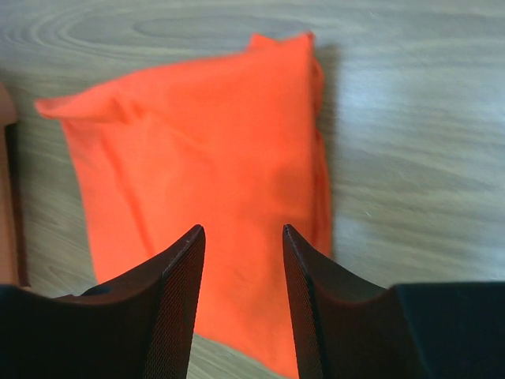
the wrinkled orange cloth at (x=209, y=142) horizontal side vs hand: left
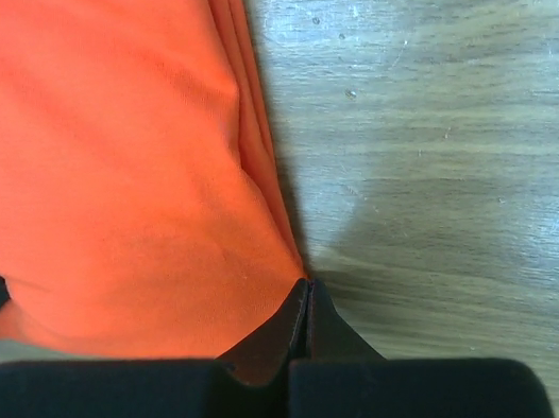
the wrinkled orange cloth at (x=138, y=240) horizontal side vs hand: left
